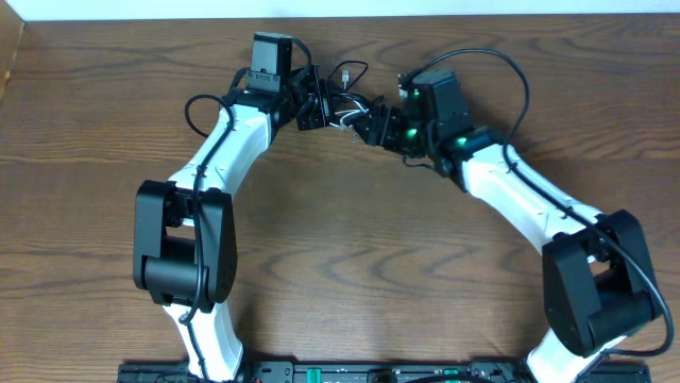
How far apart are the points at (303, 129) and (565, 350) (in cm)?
51.1
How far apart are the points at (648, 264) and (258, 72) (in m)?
0.527
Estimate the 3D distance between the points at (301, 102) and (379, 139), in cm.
13.6
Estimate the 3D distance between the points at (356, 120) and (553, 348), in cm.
45.7
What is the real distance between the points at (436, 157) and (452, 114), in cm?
6.4
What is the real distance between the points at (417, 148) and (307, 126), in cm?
19.6
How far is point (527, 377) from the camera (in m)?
0.696
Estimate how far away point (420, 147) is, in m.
0.731
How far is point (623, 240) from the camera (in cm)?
45.0
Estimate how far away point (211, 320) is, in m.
0.567
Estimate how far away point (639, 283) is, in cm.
45.8
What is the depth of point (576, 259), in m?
0.445
